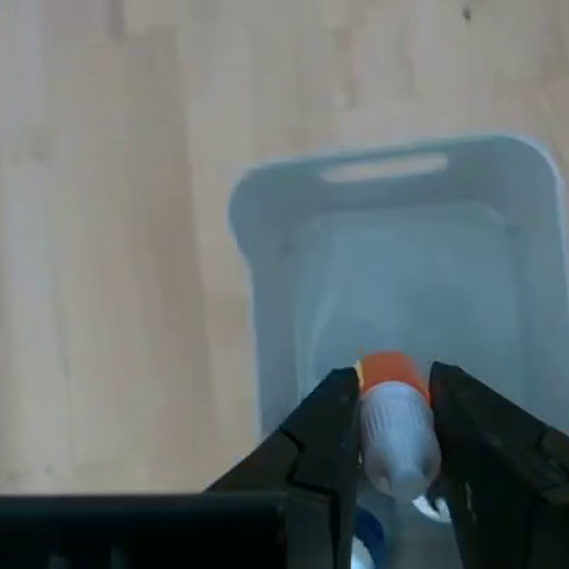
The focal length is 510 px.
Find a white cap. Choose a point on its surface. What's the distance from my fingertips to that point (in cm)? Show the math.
Where the fingertips would meet: pixel (390, 380), depth: about 11.0 cm
White cap: pixel (395, 416), depth: about 8.9 cm
Forward = object depth - fingertip depth = 8.9 - 11.0 = -2.1 cm
Right of the fingertips: about -0.1 cm
Down from the fingertips: about 0.3 cm
Straight-line distance = sqrt(forward^2 + right^2 + down^2) = sqrt((-2.1)^2 + (-0.1)^2 + 0.3^2) = 2.1 cm
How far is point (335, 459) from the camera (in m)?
0.07
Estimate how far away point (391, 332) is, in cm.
27.6
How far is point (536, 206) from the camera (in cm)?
23.6
